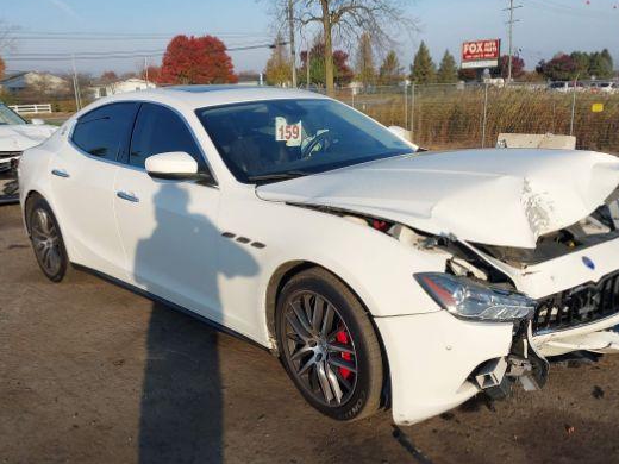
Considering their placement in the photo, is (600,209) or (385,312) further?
(600,209)

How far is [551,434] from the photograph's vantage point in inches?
115

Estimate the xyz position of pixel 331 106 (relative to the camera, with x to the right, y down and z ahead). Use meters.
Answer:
(0.17, -0.96, 4.70)

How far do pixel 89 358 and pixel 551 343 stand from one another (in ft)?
9.45

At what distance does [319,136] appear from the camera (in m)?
4.19

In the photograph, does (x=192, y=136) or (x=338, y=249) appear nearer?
(x=338, y=249)

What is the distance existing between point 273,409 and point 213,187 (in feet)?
4.29

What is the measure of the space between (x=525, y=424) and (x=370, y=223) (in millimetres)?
1270

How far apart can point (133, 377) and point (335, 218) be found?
1.72 m

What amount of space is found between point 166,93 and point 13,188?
16.9 feet

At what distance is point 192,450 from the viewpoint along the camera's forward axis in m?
2.96

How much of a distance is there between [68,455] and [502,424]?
214cm

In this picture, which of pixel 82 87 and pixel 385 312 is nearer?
pixel 385 312

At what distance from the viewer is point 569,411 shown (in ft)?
10.2

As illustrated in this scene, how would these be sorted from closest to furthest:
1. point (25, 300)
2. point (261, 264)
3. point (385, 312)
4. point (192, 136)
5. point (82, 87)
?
1. point (385, 312)
2. point (261, 264)
3. point (192, 136)
4. point (25, 300)
5. point (82, 87)

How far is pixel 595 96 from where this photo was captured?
15.5 meters

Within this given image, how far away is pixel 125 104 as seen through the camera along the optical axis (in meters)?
4.63

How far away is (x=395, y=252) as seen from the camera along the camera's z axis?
8.87 ft

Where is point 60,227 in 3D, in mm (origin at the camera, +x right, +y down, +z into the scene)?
(-2050, -34, 5093)

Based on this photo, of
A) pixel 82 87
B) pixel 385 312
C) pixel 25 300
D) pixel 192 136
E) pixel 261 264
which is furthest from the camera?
pixel 82 87

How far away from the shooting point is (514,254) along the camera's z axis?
2.85 metres

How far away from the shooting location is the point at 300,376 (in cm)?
325

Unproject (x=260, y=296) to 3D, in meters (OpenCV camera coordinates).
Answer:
(-0.27, 0.35, 3.32)
